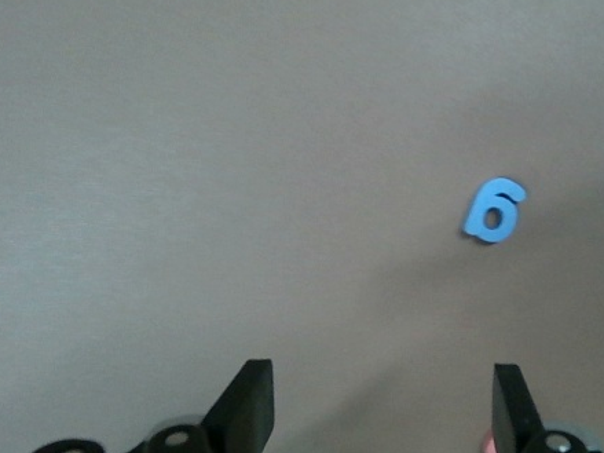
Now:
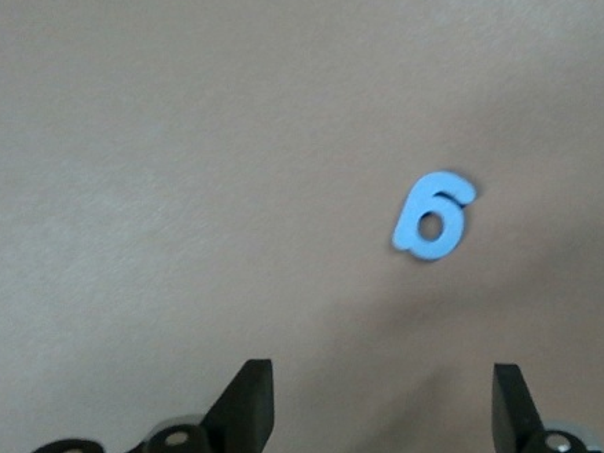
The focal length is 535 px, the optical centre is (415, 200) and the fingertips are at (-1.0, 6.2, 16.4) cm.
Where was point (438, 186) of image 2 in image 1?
[500, 188]
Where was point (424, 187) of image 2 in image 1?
[490, 189]
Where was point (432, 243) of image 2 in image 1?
[493, 230]
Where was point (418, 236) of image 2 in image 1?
[484, 225]
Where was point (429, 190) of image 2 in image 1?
[494, 191]
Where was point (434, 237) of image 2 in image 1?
[494, 226]
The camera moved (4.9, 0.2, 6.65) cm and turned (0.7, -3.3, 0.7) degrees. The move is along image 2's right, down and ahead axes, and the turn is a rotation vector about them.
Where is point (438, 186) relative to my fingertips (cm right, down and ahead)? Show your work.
Same point in image 1: (500, 188)
Lens distortion: small
Without the rotation = (500, 188) rotated by (-0.7, 3.3, -0.7) degrees = (532, 193)
Disparity in x = 532 - 438 = 94 px
Pixels from centre = 532 - 415 = 117 px
Depth = (focal length * move right - pixels from centre * move ahead) / disparity = (535 * 4.9 - 117 * 6.65) / 94 = (2621.5 - 778.05) / 94 = 1843.45 / 94 = 19.6 cm
Right of the camera = (x - centre x) * depth / focal length = (438 - 415) * 19.6 / 535 = 0.8 cm
Down from the camera = (y - centre y) * depth / focal length = (186 - 200) * 19.6 / 535 = -0.5 cm
Offset = (right, down, depth) - fingertips = (0.8, -0.5, 19.6) - (-1.0, 6.2, 16.4) = (1.8, -6.7, 3.2) cm
Is that point where the fingertips would close? no
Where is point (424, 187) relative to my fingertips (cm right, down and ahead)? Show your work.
Same point in image 1: (490, 189)
Lens distortion: small
Without the rotation = (490, 189) rotated by (-0.7, 3.3, -0.7) degrees = (522, 194)
Disparity in x = 522 - 424 = 98 px
Pixels from centre = 522 - 415 = 107 px
Depth = (focal length * move right - pixels from centre * move ahead) / disparity = (535 * 4.9 - 107 * 6.65) / 98 = (2621.5 - 711.55) / 98 = 1909.95 / 98 = 19.5 cm
Right of the camera = (x - centre x) * depth / focal length = (424 - 415) * 19.5 / 535 = 0.3 cm
Down from the camera = (y - centre y) * depth / focal length = (187 - 200) * 19.5 / 535 = -0.5 cm
Offset = (right, down, depth) - fingertips = (0.3, -0.5, 19.5) - (-1.0, 6.2, 16.4) = (1.3, -6.7, 3.1) cm
Is that point where the fingertips would close? no
